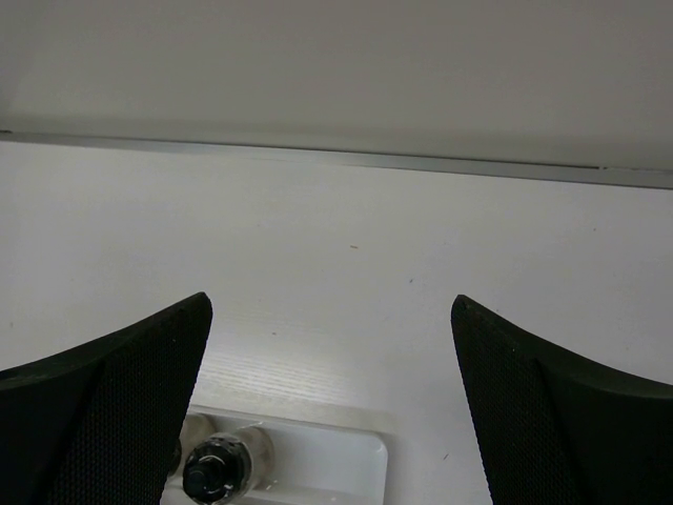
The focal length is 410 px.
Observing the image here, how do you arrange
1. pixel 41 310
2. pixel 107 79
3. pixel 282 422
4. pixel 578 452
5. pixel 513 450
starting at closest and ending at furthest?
pixel 578 452, pixel 513 450, pixel 282 422, pixel 107 79, pixel 41 310

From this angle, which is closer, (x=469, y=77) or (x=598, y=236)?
(x=469, y=77)

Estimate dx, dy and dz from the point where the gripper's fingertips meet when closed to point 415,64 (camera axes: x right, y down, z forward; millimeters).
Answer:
(78, -211, 277)

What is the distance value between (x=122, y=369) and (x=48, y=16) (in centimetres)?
49.6

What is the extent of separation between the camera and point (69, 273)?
57.5cm

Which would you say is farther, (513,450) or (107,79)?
(107,79)

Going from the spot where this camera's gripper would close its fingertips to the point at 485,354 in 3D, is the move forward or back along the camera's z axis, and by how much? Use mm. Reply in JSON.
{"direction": "back", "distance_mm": 39}

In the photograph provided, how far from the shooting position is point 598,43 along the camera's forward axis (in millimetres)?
371

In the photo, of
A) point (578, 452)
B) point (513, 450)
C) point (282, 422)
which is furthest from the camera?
point (282, 422)

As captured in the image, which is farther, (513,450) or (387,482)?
(387,482)

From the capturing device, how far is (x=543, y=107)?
466 mm

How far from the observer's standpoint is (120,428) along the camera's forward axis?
0.296 feet

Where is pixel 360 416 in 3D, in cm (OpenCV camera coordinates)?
(1.7, 19.4, 47.9)

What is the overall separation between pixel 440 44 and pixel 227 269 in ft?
1.218

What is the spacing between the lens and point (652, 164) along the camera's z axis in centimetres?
54.7

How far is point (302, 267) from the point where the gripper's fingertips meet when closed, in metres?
0.399

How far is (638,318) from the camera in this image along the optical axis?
0.485 metres

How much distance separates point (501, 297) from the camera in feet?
1.664

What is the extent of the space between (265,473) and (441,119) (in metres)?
0.457

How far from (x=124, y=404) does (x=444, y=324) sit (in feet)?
1.472

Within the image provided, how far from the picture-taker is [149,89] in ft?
1.725

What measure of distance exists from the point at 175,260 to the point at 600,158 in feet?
1.944

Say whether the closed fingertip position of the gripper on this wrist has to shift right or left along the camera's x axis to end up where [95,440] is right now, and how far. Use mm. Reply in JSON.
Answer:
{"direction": "left", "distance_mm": 44}

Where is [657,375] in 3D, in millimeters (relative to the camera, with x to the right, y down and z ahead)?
(354, 143, 463)

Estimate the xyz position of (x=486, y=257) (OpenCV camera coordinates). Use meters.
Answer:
(0.179, 0.010, 0.525)

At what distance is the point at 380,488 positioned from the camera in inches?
17.70

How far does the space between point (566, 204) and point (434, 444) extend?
0.346 metres
